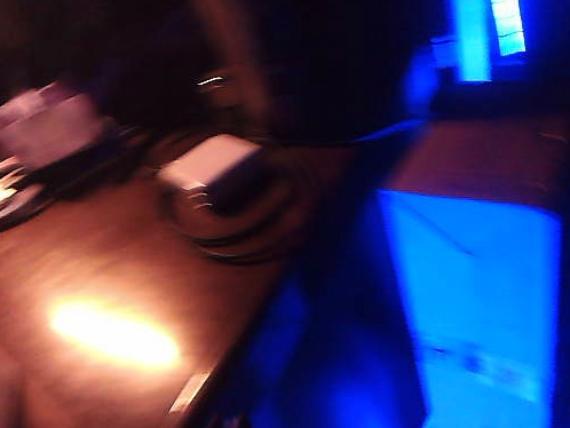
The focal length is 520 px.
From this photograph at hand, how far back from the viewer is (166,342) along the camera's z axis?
0.381 metres

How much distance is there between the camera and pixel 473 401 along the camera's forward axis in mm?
498

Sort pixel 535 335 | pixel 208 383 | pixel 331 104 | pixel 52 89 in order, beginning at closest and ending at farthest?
pixel 208 383
pixel 535 335
pixel 331 104
pixel 52 89

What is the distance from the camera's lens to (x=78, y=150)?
0.659m

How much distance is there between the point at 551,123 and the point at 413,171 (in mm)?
110

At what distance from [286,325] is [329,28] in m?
0.325

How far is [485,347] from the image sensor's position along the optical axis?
44.3cm

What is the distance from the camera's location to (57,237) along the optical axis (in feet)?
1.837

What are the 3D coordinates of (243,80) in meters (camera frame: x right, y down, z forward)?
(-0.044, -0.140, 0.549)

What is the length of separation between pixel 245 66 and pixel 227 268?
0.221 m

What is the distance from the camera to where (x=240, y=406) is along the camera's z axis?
14.17 inches

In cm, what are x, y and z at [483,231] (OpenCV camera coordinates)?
(14.1, 1.3, 37.2)

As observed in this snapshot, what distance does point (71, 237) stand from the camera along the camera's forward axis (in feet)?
1.798

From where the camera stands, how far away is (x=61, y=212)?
0.602 m

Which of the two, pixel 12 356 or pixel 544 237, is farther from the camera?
pixel 12 356

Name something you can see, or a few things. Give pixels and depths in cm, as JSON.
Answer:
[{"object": "blue-lit carton", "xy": [473, 293], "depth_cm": 41.3}, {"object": "white adapter", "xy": [210, 167], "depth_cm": 52.0}, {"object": "dark bottle", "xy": [228, 29], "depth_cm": 51.4}]

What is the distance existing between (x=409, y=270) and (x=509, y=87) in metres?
0.190

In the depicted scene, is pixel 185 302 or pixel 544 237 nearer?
pixel 544 237
